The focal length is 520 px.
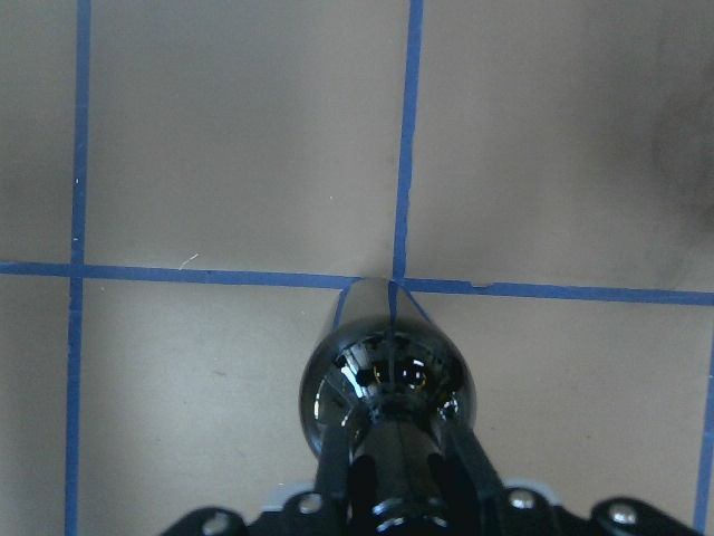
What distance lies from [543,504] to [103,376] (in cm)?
37.1

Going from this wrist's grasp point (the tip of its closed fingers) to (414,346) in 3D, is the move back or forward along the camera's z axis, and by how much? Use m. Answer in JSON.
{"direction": "forward", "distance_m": 0.034}

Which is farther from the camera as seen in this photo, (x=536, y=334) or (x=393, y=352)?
(x=536, y=334)

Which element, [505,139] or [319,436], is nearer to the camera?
[319,436]

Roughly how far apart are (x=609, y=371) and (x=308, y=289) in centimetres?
23.6

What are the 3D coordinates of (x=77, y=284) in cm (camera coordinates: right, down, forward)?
(-21.6, 1.5, 38.9)

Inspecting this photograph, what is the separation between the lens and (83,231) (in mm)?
387

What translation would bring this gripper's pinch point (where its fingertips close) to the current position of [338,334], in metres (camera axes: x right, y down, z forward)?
(-0.021, -0.032, 0.044)

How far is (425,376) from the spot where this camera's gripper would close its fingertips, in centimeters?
3.5

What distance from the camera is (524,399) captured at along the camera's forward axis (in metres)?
0.391

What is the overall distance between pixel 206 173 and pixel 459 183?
0.187m

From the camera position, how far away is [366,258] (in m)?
0.386

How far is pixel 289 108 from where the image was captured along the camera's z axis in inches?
14.97

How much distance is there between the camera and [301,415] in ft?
0.653

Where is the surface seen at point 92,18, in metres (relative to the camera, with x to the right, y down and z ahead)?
(-0.200, -0.181, 0.378)

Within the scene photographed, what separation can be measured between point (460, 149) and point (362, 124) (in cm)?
7.5

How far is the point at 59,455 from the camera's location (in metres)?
0.397

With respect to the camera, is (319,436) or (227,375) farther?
(227,375)

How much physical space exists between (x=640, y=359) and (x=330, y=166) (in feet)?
0.901

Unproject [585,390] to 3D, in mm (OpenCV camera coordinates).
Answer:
(168, 95, 390)

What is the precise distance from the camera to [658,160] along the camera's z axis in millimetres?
380

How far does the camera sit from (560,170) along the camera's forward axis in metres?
0.381

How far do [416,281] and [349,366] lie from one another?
0.667ft

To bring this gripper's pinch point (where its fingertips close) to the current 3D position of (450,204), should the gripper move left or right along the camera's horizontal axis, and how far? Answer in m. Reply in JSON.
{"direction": "right", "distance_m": 0.053}

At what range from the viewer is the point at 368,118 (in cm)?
38.0
